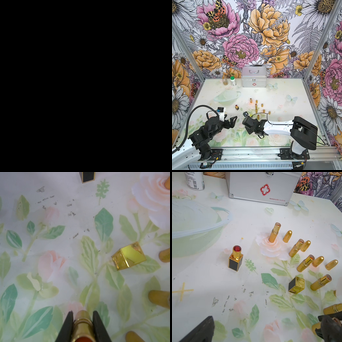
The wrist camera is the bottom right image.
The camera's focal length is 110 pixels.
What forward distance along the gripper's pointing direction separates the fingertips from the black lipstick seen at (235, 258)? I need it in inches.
5.6
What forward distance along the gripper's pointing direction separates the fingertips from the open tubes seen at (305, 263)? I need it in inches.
7.6
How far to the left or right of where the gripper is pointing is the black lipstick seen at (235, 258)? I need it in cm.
left: 7.0
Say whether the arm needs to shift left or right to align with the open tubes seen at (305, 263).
right
